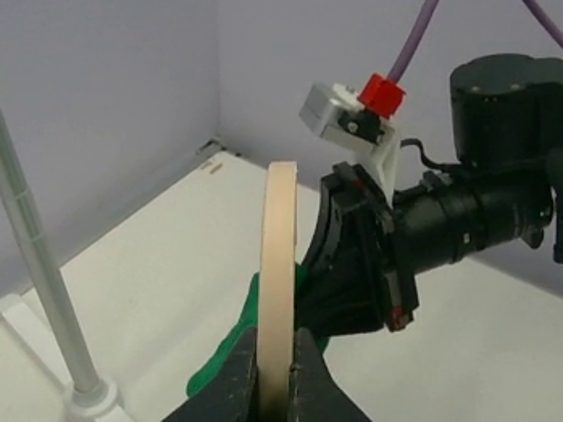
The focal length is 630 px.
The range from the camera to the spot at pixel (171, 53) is 92 cm.
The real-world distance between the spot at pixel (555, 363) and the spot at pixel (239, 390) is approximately 72 cm.
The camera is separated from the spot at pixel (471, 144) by 38 cm.
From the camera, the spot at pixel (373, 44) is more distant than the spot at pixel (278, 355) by 73 cm.
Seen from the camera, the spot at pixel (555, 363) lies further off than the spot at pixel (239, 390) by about 62 cm.
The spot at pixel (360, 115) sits 35 cm from the camera.
